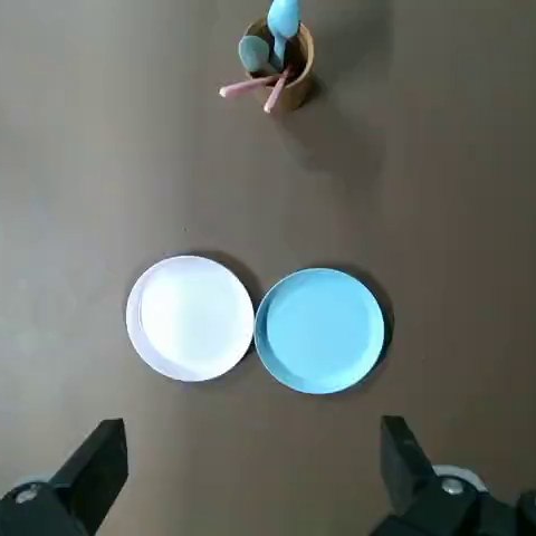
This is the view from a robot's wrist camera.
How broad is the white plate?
7.3 inches
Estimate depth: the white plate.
24.8 inches
